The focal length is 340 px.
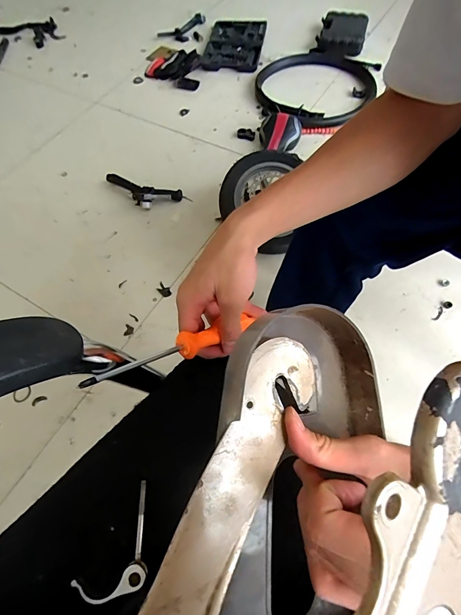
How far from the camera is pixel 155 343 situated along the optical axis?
908mm

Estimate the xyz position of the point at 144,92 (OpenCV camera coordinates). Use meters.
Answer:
(-0.357, -0.891, 1.425)

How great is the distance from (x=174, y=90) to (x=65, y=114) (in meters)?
0.454

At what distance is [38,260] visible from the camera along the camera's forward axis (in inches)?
40.10

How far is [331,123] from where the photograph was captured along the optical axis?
3.955ft

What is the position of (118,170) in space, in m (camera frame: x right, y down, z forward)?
(-0.377, -0.460, 1.155)

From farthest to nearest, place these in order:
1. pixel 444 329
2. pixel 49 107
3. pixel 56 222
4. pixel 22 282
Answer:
pixel 49 107 → pixel 56 222 → pixel 22 282 → pixel 444 329

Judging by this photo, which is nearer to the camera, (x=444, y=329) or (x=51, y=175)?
(x=444, y=329)

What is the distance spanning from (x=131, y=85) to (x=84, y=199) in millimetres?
670

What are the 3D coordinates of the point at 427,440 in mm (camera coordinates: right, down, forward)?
(59, 40, 104)

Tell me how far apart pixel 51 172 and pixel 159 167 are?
39.5 centimetres

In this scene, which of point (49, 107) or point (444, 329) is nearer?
point (444, 329)

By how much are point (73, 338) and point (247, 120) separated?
1.294 m

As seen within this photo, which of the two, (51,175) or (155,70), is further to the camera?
(155,70)

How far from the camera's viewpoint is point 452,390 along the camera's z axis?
10.8 centimetres

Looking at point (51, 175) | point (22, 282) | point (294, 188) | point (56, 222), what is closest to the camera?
point (294, 188)

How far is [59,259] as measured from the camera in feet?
3.349

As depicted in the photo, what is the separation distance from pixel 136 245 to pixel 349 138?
32.66 inches

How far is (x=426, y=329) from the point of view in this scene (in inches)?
33.43

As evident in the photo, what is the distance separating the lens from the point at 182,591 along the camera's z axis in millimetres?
187

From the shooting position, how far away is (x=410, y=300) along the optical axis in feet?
2.926

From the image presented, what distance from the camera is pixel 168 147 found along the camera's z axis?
3.992 feet

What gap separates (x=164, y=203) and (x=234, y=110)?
524mm
